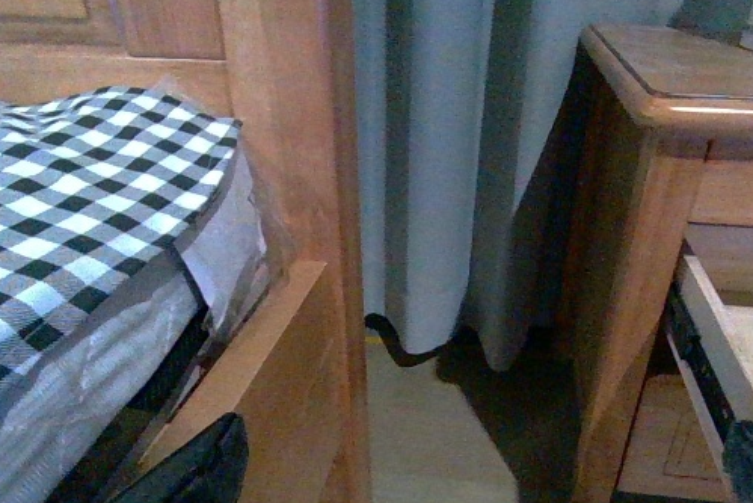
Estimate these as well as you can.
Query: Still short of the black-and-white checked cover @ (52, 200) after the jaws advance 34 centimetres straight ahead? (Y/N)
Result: N
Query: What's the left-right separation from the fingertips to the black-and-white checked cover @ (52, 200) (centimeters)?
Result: left by 16.5 centimetres
